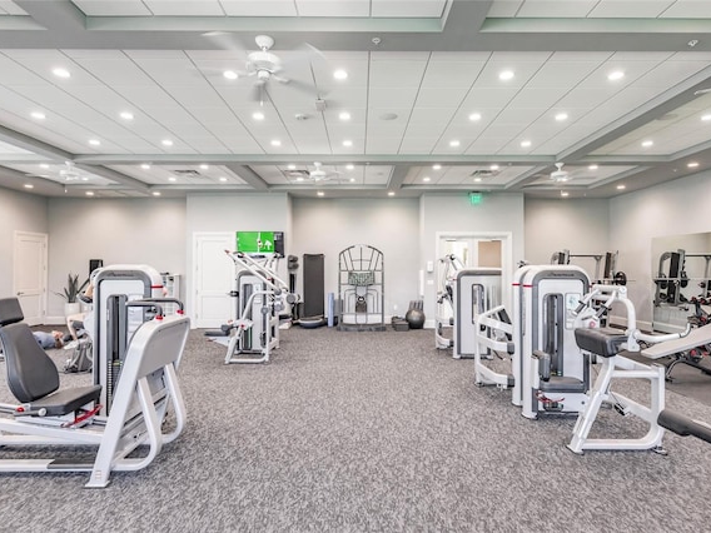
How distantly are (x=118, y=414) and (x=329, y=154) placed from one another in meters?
5.03

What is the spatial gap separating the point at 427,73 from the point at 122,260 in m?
9.04

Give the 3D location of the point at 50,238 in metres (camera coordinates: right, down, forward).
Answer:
(-7.55, -0.70, 9.79)

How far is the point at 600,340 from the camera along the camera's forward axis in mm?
2669

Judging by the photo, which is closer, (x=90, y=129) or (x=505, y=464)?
(x=505, y=464)

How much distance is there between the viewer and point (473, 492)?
2255 millimetres

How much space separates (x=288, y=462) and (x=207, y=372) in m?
2.79

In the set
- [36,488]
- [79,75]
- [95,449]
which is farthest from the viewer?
[79,75]

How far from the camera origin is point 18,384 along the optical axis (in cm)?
252

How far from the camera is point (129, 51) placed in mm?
3495

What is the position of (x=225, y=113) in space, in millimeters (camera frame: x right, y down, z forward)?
(-1594, -1894, 4818)

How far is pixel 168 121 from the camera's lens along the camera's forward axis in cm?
514

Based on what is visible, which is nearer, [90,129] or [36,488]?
[36,488]

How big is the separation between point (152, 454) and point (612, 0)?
4.52 meters

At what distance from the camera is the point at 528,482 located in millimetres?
2349

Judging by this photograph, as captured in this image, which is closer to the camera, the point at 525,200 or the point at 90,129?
the point at 90,129

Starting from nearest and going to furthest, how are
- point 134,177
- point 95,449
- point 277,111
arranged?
point 95,449 → point 277,111 → point 134,177

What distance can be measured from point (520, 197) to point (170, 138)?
7.30 meters

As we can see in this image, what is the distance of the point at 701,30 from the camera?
302 cm

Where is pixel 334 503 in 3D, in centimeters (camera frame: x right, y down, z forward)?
(-11, 133, 217)

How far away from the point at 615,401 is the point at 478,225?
6.29 meters

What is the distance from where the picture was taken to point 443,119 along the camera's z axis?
4.97m

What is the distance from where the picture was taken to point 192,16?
10.2 ft
